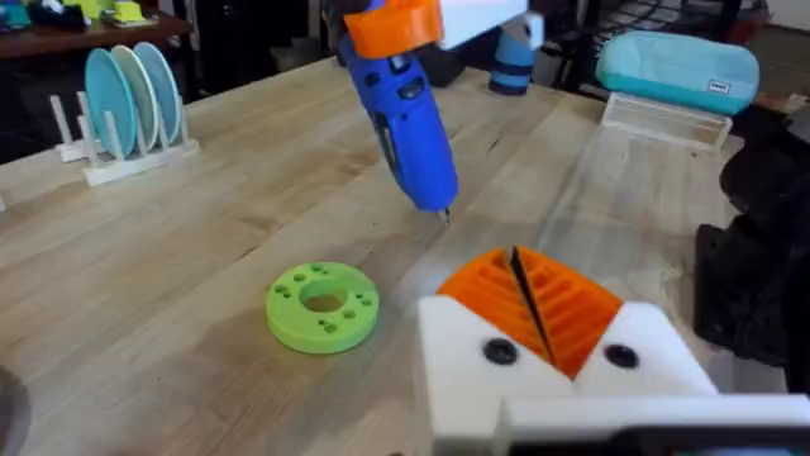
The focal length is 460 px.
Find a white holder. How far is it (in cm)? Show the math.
Pixel: (673, 124)
Endpoints: (662, 140), (670, 105)
Apparent span = √((670 − 662)² + (140 − 105)²) = 36 px
True span ≈ 5.5 cm
Distance = focal length × true span ÷ apparent span = 460 × 5.5 ÷ 36 = 70.3 cm
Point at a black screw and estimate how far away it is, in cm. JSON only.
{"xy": [499, 348], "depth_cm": 11.4}
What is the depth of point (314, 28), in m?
2.597
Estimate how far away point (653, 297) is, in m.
0.437
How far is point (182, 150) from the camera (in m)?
0.552
